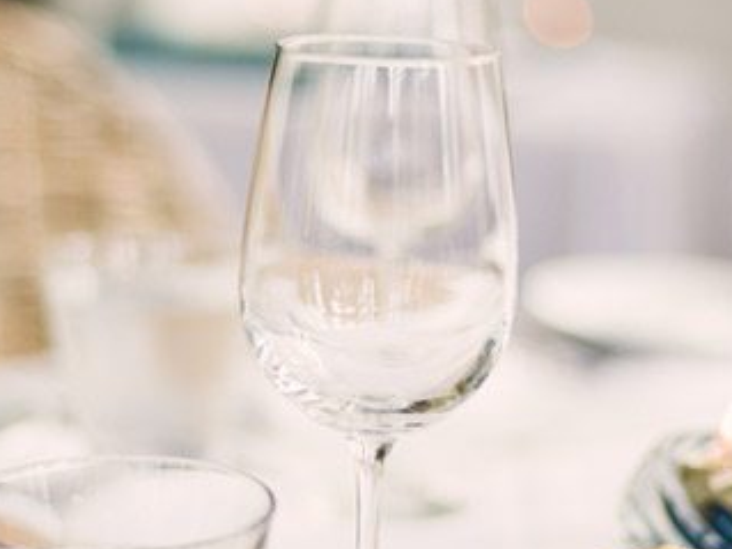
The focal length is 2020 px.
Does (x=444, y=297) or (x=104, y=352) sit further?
(x=104, y=352)

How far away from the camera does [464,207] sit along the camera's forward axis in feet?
2.37

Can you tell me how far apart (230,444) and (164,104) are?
5.35 feet

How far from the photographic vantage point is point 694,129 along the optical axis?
2.82m

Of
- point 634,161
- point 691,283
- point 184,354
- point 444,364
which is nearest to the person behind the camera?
point 444,364

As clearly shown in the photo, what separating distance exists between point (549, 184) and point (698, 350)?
1.26 m

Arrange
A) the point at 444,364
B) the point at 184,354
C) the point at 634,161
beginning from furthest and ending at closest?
the point at 634,161
the point at 184,354
the point at 444,364

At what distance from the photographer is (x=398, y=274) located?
29.0 inches

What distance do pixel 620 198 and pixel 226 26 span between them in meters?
1.36

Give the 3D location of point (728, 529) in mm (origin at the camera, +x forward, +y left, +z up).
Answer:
(905, -162, -114)

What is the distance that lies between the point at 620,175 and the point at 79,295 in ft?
5.46

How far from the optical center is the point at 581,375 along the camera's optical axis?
4.41 ft

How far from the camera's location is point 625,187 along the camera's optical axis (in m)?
2.69

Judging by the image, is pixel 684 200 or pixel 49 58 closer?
pixel 49 58

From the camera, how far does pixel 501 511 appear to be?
1.05m

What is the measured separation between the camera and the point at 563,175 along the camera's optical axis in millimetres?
2651

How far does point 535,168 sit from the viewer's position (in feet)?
8.67

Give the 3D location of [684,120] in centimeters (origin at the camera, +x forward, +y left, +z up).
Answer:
(281, -44, 21)

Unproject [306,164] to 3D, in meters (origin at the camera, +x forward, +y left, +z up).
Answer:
(0.76, 0.02, 0.04)

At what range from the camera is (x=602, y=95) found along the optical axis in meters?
2.81

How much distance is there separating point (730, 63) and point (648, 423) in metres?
2.83

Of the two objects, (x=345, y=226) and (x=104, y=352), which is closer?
(x=345, y=226)

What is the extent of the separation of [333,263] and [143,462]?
0.10 m
